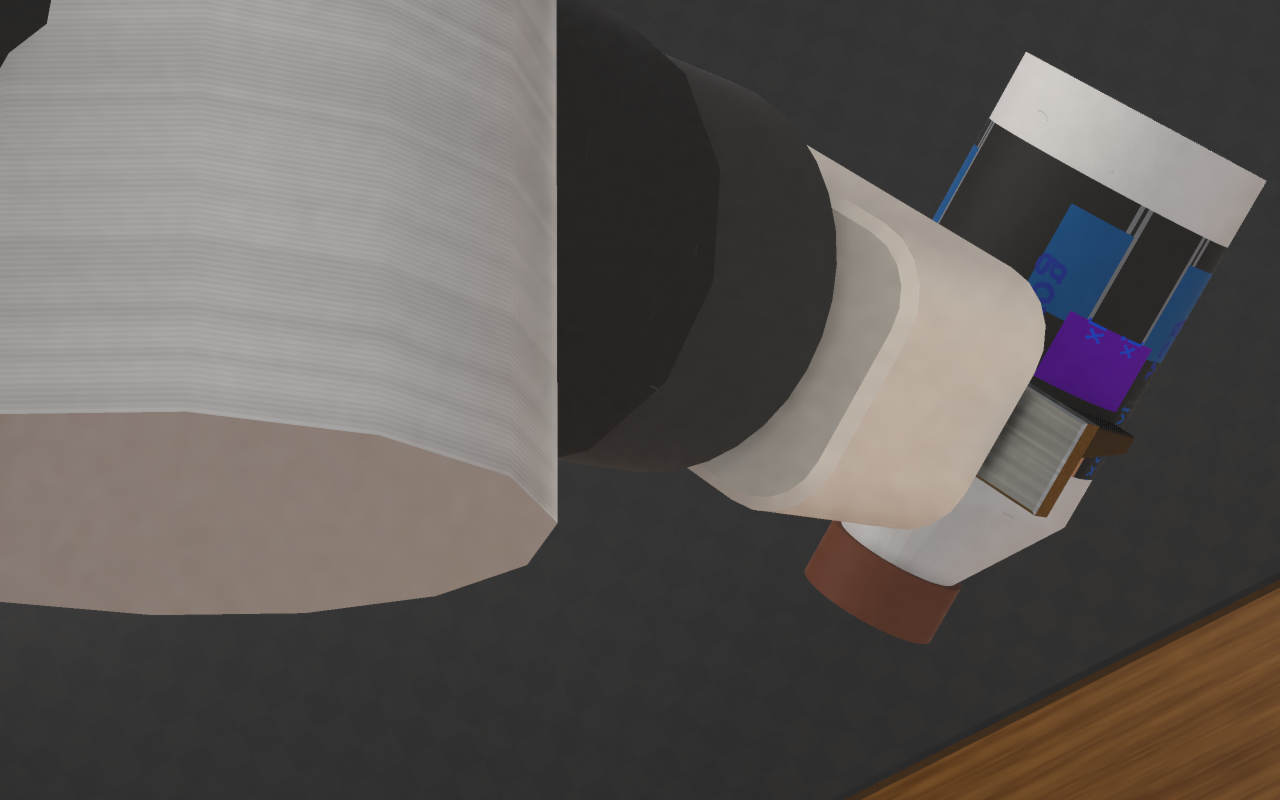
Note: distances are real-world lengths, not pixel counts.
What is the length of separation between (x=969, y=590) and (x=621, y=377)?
1.500 feet

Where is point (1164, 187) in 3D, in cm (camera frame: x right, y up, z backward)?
(10.0, 4.0, -47.0)

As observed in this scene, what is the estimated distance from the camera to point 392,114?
26.8 centimetres

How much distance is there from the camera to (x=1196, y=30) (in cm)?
83.9

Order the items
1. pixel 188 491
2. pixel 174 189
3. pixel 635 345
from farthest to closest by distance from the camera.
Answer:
1. pixel 635 345
2. pixel 188 491
3. pixel 174 189

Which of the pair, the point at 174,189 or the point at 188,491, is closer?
the point at 174,189

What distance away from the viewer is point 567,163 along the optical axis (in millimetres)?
315

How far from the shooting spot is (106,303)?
0.825 ft

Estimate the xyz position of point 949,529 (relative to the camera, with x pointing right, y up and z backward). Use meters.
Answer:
(0.061, -0.026, -0.490)

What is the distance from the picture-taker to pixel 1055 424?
16.31 inches

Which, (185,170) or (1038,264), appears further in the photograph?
(1038,264)

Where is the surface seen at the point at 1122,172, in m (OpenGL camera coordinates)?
(0.092, 0.043, -0.469)

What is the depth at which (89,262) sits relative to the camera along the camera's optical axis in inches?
9.96

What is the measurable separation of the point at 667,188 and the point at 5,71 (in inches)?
4.05

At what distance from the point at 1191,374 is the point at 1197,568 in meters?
0.065

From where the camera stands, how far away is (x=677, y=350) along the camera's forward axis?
34.5cm

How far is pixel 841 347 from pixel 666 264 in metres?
0.054

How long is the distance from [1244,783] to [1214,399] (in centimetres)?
93.9

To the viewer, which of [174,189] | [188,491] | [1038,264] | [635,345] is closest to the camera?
[174,189]

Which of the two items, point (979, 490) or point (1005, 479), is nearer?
point (1005, 479)

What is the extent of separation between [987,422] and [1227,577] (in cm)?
39.4

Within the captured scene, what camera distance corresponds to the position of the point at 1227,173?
473mm

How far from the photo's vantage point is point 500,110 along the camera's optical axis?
28.4 cm
